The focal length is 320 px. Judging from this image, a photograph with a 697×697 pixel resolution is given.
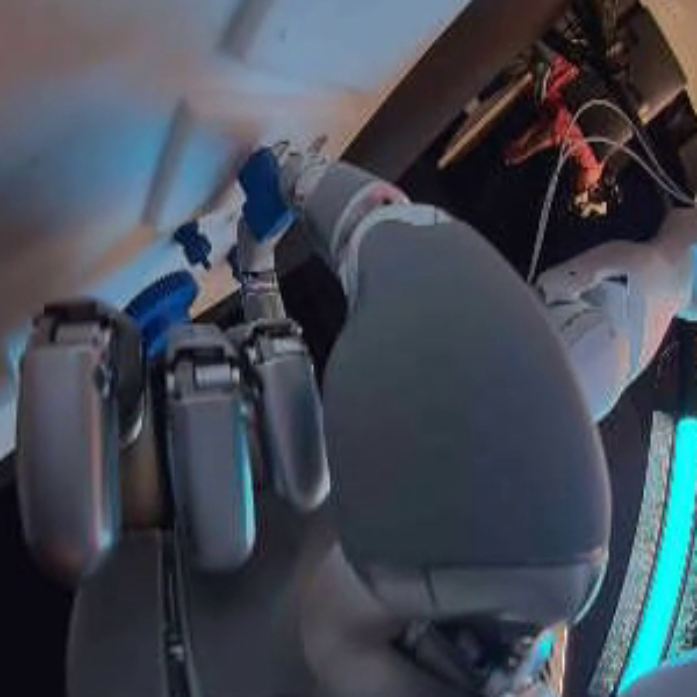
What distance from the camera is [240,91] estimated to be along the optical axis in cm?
8.3

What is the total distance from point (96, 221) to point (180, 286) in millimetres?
88

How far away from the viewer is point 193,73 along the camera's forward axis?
6.5 cm

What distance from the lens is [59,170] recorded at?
0.05 meters

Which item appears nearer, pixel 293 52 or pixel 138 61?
pixel 138 61

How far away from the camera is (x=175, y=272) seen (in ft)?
0.54

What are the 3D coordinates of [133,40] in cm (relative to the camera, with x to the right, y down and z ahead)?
(-4.8, -5.3, 4.5)

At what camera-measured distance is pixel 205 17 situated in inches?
2.11

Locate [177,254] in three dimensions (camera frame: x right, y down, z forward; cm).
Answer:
(-9.2, -3.9, 15.1)

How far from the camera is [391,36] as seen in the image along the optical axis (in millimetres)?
111

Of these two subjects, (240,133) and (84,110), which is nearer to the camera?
(84,110)

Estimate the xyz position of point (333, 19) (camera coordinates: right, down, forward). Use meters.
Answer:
(-0.004, -0.085, 0.079)

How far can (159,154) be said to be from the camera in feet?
0.26

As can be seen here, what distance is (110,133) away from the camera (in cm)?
6.0

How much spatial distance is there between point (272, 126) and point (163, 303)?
102 mm

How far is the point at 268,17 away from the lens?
0.203 ft

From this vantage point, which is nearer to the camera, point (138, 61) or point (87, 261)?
point (138, 61)

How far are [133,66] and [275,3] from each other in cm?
3.8

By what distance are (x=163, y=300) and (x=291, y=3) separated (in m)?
0.14

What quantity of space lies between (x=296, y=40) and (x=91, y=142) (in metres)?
0.07
